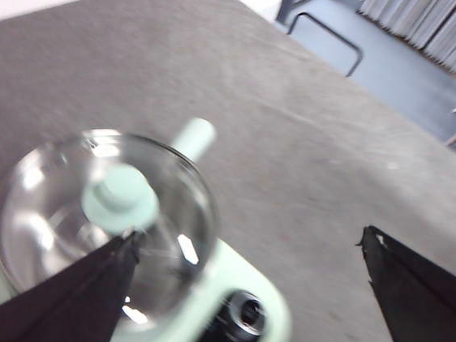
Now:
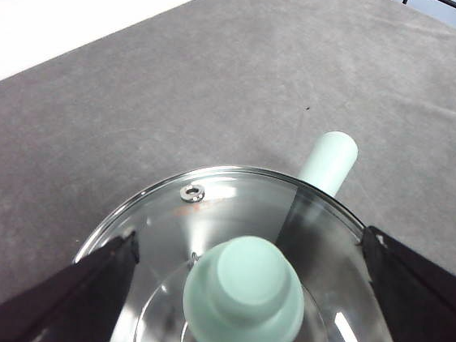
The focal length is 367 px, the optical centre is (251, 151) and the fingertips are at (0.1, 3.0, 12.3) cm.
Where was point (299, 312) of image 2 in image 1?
[151, 208]
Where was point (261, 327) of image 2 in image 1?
[127, 213]
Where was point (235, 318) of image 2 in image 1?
[113, 207]
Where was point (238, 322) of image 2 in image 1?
[114, 209]
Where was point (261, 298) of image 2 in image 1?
[129, 197]
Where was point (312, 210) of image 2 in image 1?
[173, 166]
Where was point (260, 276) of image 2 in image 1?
[130, 186]
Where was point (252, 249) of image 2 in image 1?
[127, 173]
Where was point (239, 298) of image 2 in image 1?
[116, 195]
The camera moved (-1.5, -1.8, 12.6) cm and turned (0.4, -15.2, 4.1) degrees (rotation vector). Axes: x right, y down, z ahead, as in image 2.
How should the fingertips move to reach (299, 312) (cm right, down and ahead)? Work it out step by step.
Same point in image 1: (151, 208)
Lens distortion: small
Corrected for the turn = (151, 208) rotated by (-0.4, 15.2, -4.1) degrees = (255, 212)
Disparity in y = 212 - 312 = -100 px
Pixels from centre = 212 - 151 = 61 px
Depth = (focal length * move down - pixels from centre * move ahead) / disparity = (367 * (-1.8) - 61 * 12.6) / (-100) = (-660.6 - 768.6) / (-100) = -1429.2 / (-100) = 14.3 cm
Right of the camera = (x - centre x) * depth / focal length = (299 - 251) * 14.3 / 367 = 1.9 cm
Down from the camera = (y - centre y) * depth / focal length = (312 - 151) * 14.3 / 367 = 6.3 cm
Offset = (right, down, depth) - fingertips = (1.9, 6.3, 14.3) - (0.1, 3.0, 12.3) = (1.8, 3.3, 2.0) cm
If I closed now, would that point be between the fingertips? no
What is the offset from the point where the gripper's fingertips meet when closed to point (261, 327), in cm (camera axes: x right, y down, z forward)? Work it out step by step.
Same point in image 1: (127, 213)
Lens distortion: small
Corrected for the turn = (127, 213) rotated by (-0.4, 15.2, -4.1) degrees = (233, 217)
Disparity in y = 217 - 327 = -110 px
Pixels from centre = 217 - 151 = 66 px
Depth = (focal length * move down - pixels from centre * move ahead) / disparity = (367 * (-1.8) - 66 * 12.6) / (-110) = (-660.6 - 831.6) / (-110) = -1492.2 / (-110) = 13.6 cm
Right of the camera = (x - centre x) * depth / focal length = (261 - 251) * 13.6 / 367 = 0.4 cm
Down from the camera = (y - centre y) * depth / focal length = (327 - 151) * 13.6 / 367 = 6.5 cm
Offset = (right, down, depth) - fingertips = (0.4, 6.5, 13.6) - (0.1, 3.0, 12.3) = (0.3, 3.5, 1.3) cm
If I closed now, would that point be between the fingertips? no
